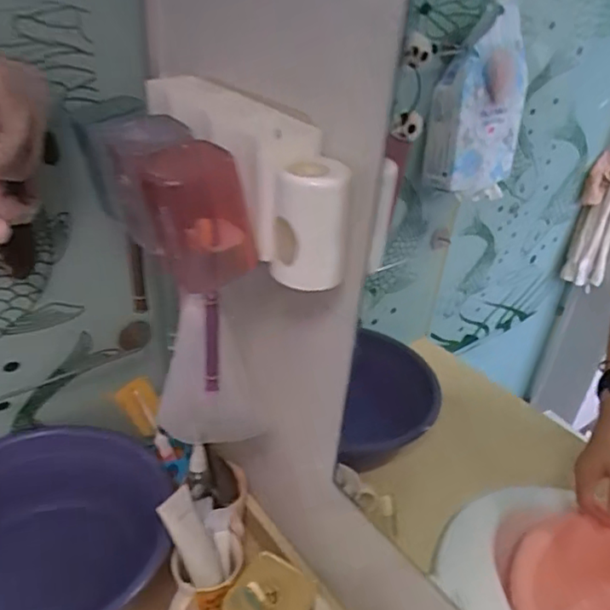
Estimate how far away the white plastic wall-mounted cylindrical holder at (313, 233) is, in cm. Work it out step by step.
Edge pixels: (317, 157), (306, 292)
Physical size ~ 11.0 cm
Size in the image = sqrt((317 - 306)**2 + (292 - 157)**2) = 135 px
Focal length ~ 580 px
Depth = focal length * physical size / size in the image = 580 * 11.0 / 135 = 47.3 cm
